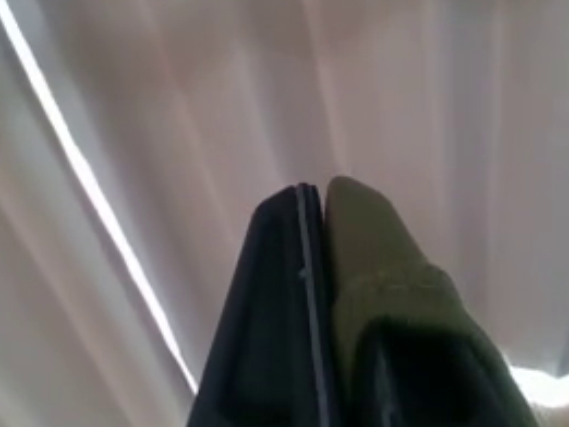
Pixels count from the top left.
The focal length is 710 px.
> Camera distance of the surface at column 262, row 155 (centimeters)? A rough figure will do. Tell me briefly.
The surface at column 262, row 155 lies at roughly 73 cm from the camera.
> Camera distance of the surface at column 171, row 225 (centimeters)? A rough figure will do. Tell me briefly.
The surface at column 171, row 225 lies at roughly 77 cm from the camera.
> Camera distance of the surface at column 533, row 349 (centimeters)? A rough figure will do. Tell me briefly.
The surface at column 533, row 349 lies at roughly 104 cm from the camera.
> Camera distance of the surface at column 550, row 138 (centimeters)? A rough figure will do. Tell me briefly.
The surface at column 550, row 138 lies at roughly 78 cm from the camera.
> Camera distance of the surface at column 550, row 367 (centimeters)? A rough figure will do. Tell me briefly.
The surface at column 550, row 367 lies at roughly 107 cm from the camera.
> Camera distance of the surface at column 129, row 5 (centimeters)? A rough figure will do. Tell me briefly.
The surface at column 129, row 5 lies at roughly 61 cm from the camera.
